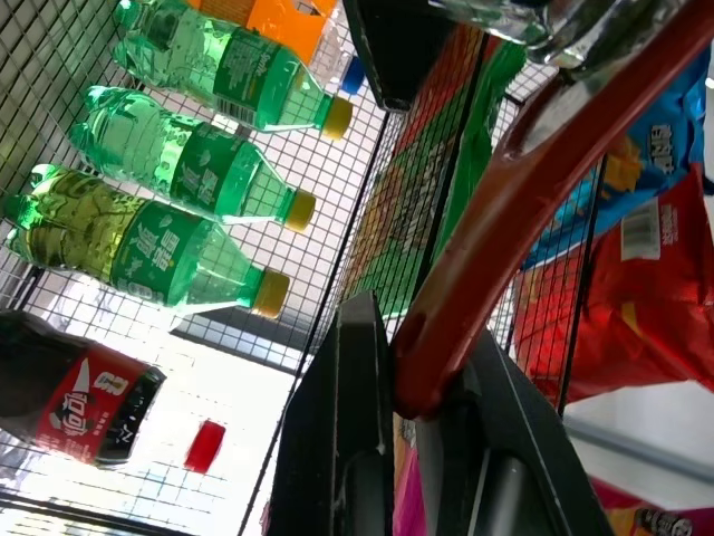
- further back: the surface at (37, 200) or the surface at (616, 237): the surface at (616, 237)
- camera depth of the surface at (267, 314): 11 in
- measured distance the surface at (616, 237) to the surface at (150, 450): 12 in
